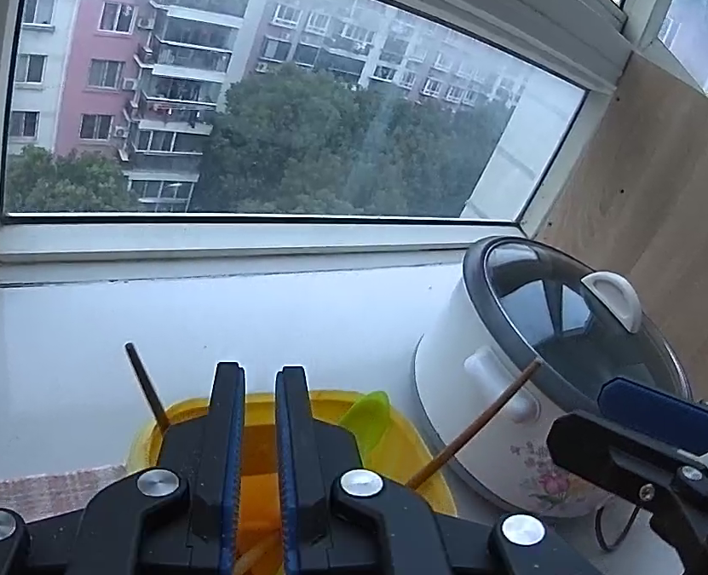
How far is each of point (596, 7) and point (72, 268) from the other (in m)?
0.80

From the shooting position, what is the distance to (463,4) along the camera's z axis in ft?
1.56

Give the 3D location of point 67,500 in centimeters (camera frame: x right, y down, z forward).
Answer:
(-17.8, 14.3, 28.4)

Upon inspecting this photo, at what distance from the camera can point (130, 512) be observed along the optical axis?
69 millimetres

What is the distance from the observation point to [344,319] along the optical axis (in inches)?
22.36

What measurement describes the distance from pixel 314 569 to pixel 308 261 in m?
0.56

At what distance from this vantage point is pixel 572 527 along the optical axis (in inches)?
17.64

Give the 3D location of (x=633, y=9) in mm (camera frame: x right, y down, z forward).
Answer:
(500, -446, 711)

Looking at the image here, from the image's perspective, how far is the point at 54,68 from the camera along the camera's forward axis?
0.36 meters

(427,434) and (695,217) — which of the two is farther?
(695,217)

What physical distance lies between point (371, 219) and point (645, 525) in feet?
1.77

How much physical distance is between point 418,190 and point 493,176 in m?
0.16

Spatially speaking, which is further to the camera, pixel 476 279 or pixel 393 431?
pixel 476 279

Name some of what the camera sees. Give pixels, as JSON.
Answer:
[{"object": "tub", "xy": [152, 434]}]

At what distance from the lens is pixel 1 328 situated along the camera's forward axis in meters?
0.36

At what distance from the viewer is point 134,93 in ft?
1.38

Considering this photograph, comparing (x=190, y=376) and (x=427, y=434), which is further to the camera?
(x=427, y=434)

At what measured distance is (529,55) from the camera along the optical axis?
0.63m
